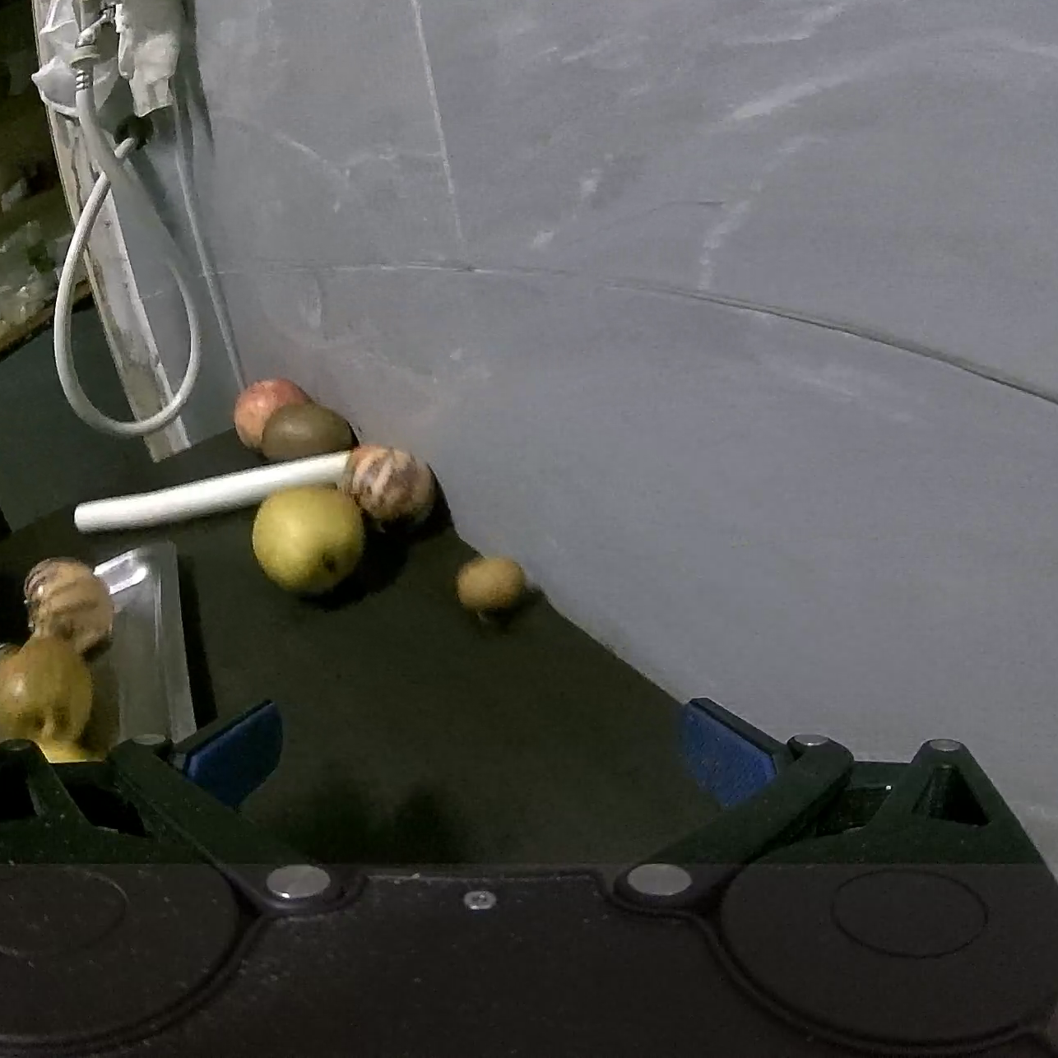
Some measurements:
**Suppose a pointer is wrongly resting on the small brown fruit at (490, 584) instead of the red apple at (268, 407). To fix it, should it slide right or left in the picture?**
left

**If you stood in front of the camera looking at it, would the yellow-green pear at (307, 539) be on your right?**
yes

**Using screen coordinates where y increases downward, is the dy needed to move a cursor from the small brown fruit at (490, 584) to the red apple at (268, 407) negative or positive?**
negative

